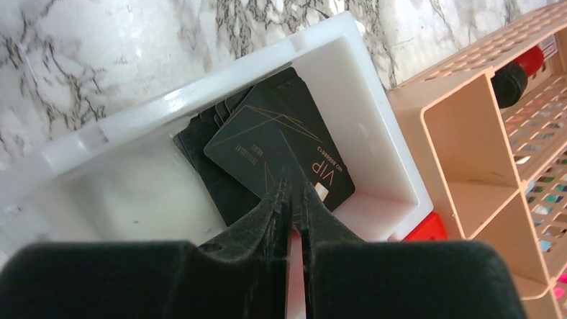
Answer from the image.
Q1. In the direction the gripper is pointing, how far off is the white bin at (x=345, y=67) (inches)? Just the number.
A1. 2.1

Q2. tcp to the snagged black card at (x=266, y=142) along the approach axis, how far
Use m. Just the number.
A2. 0.040

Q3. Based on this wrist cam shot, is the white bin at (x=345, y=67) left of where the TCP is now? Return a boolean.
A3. False

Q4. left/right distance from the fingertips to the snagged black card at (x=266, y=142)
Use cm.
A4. 1.9 to the left

